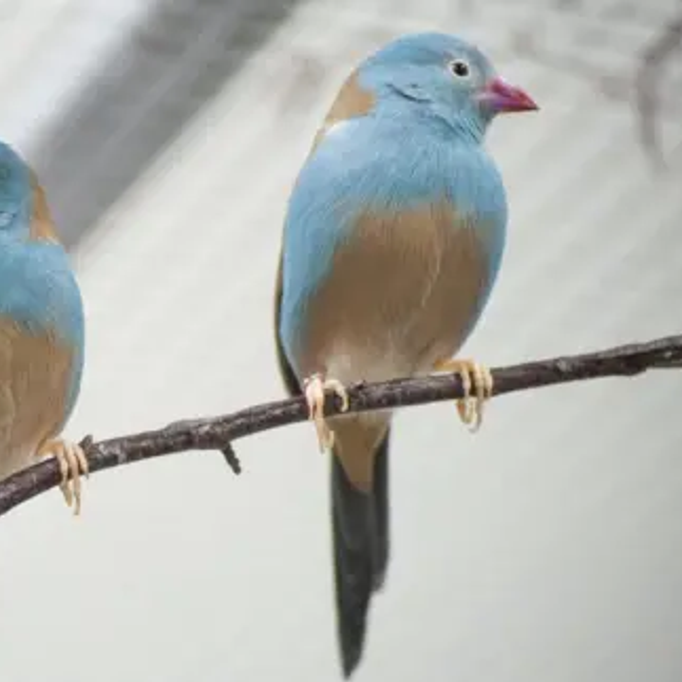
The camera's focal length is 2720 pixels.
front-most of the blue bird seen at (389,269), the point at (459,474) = the blue bird seen at (389,269)
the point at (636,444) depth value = 66 centimeters
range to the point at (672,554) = 67 centimeters
